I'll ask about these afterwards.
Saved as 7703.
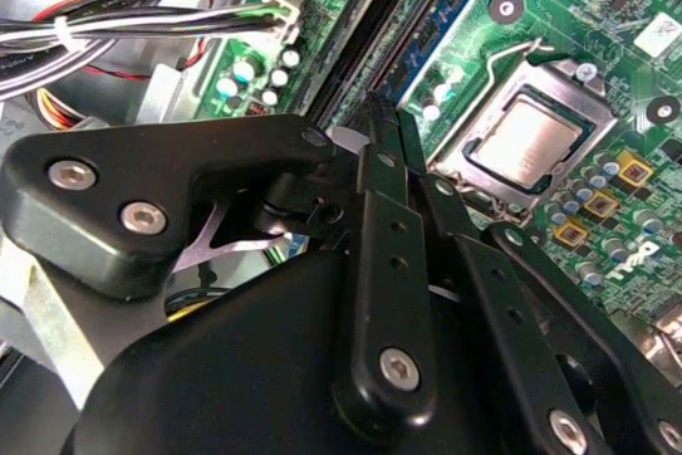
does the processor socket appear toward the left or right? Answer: Right.
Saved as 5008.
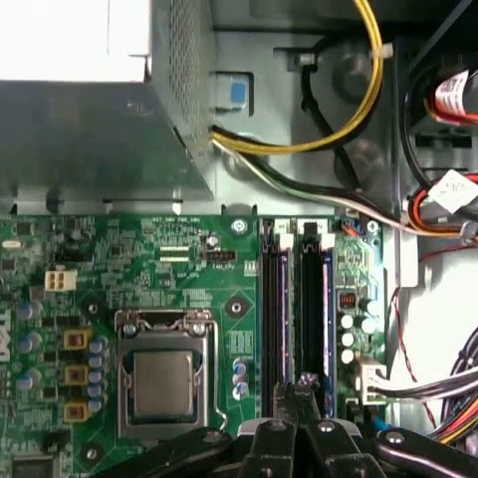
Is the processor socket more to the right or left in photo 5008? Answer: Left.
